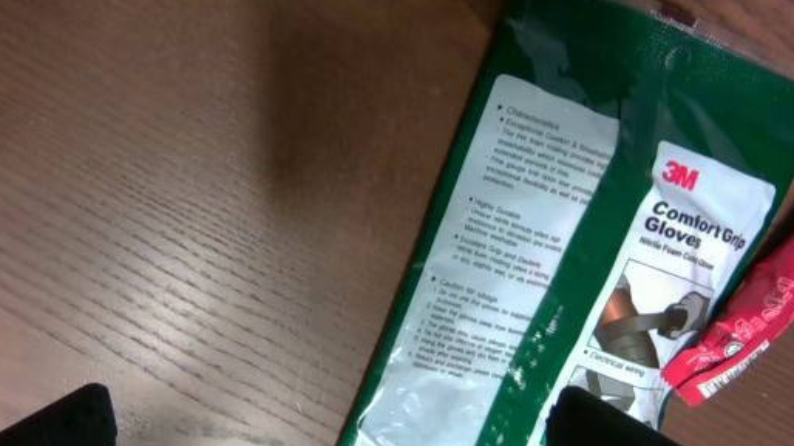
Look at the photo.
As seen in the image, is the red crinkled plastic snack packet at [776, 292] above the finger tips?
Yes

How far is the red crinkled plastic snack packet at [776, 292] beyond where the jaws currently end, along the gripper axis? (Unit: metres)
0.101 m

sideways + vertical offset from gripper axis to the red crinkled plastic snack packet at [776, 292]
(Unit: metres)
Right 0.182 m, down 0.037 m

